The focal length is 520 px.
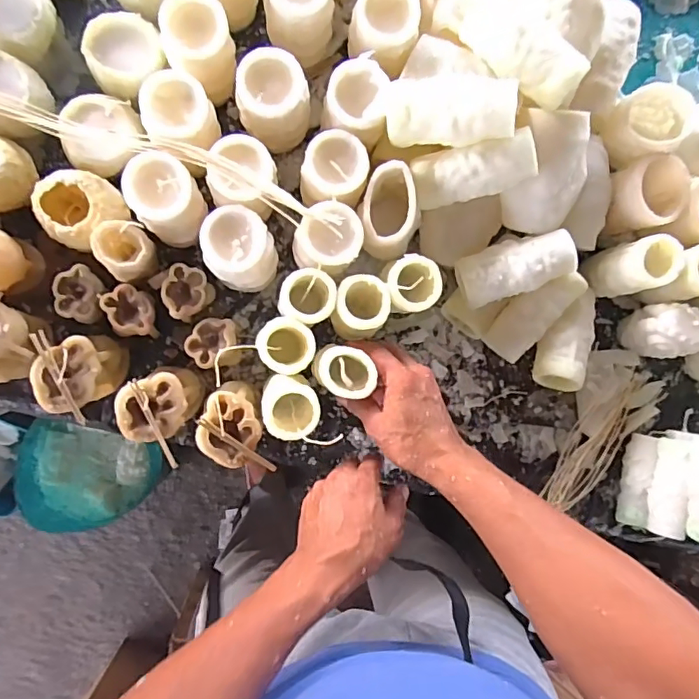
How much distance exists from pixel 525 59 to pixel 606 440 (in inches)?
15.99

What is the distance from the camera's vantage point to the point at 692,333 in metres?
0.521

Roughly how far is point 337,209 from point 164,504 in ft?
3.221

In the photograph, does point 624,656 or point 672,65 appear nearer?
point 624,656

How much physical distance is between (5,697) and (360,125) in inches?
56.86

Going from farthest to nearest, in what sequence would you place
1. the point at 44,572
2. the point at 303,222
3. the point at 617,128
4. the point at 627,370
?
the point at 44,572, the point at 627,370, the point at 617,128, the point at 303,222

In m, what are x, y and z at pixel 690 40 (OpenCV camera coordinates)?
(0.392, -0.355, 0.598)

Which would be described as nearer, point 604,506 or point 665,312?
point 665,312

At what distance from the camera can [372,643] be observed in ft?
1.586

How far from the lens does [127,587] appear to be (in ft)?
3.932

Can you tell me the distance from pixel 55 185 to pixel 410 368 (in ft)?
1.222

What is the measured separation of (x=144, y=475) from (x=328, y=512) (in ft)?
2.152

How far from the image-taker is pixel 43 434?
3.168ft

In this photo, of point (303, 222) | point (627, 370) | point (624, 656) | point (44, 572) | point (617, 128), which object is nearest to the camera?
point (624, 656)

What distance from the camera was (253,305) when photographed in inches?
22.50

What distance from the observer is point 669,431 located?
0.597 m

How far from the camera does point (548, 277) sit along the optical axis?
1.682 feet

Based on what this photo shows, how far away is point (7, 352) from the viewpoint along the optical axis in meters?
0.476

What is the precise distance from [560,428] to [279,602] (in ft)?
1.205

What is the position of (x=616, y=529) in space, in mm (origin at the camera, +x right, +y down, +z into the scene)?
(312, 210, 608)

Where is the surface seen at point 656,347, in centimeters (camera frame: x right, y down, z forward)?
(32.9, -0.3, 55.7)

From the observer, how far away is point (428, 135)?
0.469m

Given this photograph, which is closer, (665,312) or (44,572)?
(665,312)
